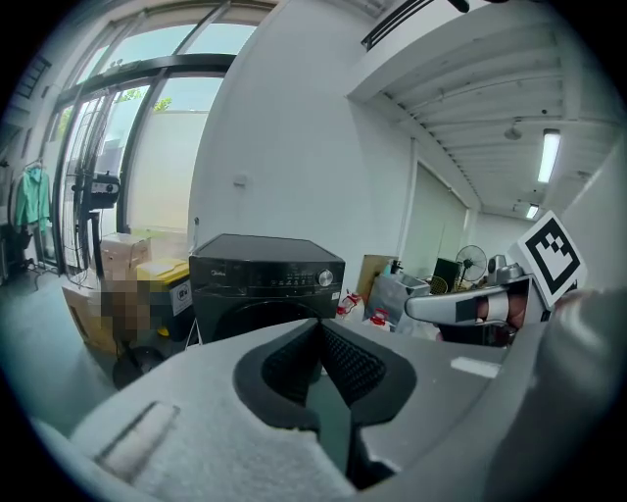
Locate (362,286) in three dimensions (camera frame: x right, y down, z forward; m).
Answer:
(0.568, 0.472, 1.705)

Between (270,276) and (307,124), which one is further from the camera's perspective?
(307,124)

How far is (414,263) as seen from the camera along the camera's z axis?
2369mm

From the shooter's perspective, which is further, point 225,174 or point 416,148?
point 416,148

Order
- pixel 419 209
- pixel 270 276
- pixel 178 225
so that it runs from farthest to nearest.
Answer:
pixel 419 209 > pixel 178 225 > pixel 270 276

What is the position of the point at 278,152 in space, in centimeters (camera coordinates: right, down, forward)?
(-30.2, -77.8, 107.2)

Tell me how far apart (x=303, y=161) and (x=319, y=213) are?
47.8 centimetres

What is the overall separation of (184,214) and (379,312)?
1830 mm

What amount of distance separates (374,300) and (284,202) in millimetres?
1492

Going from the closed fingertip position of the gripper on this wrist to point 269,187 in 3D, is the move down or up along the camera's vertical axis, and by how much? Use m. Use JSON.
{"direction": "up", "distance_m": 0.532}

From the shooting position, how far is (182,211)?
1045mm

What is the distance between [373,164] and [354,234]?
829 mm

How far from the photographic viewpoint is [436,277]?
214.1 centimetres

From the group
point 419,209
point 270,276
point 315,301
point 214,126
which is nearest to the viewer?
point 270,276

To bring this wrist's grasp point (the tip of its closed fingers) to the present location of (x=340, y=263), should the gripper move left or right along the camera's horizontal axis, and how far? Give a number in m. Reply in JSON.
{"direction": "right", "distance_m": 0.094}

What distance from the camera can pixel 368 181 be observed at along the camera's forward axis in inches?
57.87

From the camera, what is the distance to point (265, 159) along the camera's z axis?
1046mm

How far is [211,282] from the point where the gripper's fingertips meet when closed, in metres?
0.484

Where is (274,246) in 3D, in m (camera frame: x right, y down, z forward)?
(-0.197, -0.005, 0.700)

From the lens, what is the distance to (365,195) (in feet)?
4.876

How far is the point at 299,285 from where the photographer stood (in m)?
0.541

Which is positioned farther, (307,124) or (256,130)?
(307,124)

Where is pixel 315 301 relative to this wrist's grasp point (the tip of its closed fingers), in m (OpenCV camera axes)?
(-0.007, 0.169, 0.481)

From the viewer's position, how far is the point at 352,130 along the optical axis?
1277 mm

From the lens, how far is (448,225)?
2.821m

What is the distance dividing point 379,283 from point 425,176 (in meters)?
2.107

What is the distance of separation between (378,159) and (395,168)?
1.014 ft
